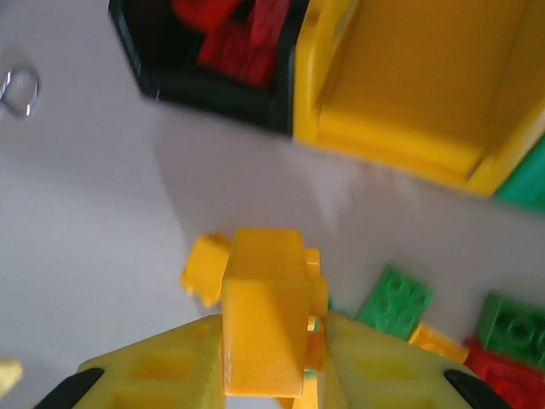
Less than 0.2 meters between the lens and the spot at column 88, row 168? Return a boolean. false
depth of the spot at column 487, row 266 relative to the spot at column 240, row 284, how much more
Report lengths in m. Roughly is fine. 0.15 meters
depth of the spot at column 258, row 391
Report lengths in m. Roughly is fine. 0.08 meters
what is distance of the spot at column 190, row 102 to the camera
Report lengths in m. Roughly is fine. 0.24 meters
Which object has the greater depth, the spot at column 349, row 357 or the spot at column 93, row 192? the spot at column 93, row 192
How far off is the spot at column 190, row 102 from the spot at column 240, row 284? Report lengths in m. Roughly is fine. 0.20 meters
